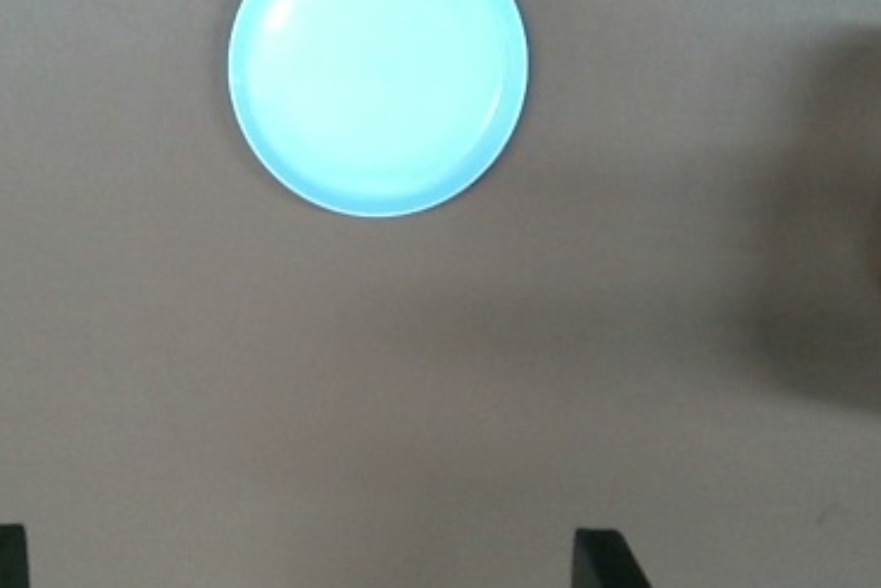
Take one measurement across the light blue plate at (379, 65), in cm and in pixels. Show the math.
Real span ≈ 18.6 cm
Edges: (229, 65), (527, 65)
Span in the image = 527 - 229 = 298 px
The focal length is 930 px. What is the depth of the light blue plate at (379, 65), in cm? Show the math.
Depth = focal length × real span / span in the image = 930 × 18.6 / 298 = 58.0 cm
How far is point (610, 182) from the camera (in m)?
0.61
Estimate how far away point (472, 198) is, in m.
0.61
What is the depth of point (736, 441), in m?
0.64
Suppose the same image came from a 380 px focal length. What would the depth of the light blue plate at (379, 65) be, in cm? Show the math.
Depth = focal length × real span / span in the image = 380 × 18.6 / 298 = 23.7 cm
